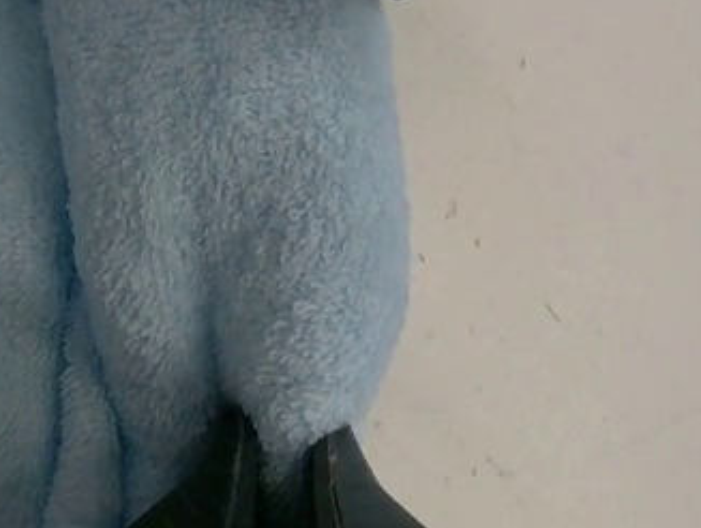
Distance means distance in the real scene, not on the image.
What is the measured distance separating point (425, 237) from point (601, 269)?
104 millimetres

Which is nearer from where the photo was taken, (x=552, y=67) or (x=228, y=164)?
(x=228, y=164)

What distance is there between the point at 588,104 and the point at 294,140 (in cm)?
20.2

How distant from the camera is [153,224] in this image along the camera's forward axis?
0.459ft

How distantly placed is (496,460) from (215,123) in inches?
6.25

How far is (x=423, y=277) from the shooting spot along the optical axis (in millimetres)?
238

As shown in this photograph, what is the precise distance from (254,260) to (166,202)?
0.018m

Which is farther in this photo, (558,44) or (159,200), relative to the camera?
(558,44)

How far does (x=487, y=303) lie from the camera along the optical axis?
0.855 feet

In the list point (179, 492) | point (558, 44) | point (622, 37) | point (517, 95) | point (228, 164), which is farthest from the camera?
point (622, 37)

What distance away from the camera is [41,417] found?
0.490ft

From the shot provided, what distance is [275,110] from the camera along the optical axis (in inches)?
5.58

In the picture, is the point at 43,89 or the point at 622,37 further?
the point at 622,37

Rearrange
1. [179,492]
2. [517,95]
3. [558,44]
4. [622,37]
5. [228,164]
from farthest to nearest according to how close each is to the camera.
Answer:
[622,37]
[558,44]
[517,95]
[228,164]
[179,492]

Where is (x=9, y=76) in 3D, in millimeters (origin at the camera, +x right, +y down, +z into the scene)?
(-62, -34, 152)

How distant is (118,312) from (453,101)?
5.70 inches

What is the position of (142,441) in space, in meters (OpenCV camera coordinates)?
(-0.036, 0.030, 0.142)

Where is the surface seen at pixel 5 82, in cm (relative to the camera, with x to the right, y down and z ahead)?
(-6.2, -3.3, 15.1)

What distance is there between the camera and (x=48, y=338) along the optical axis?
0.496ft

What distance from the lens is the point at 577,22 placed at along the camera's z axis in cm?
31.3

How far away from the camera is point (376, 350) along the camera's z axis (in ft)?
0.471

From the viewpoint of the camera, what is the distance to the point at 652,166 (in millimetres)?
351

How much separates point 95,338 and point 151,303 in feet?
0.047
